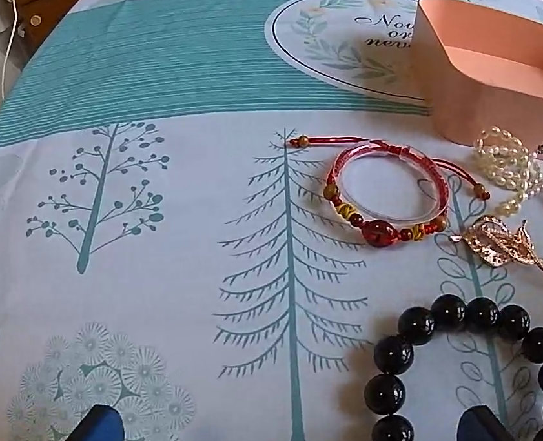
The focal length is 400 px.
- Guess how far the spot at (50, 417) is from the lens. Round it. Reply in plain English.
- Roughly 13 cm.
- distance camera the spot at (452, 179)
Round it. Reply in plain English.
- The camera is 20 cm from the spot at (452, 179).
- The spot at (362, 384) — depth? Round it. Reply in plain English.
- It's roughly 14 cm from the lens.
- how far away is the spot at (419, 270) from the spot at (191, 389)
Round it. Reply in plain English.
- About 11 cm.
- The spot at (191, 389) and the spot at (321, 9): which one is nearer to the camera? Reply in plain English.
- It looks like the spot at (191, 389) is nearer.
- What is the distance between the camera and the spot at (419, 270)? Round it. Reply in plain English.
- Estimated at 17 cm.
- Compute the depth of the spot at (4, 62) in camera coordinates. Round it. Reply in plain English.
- About 86 cm.
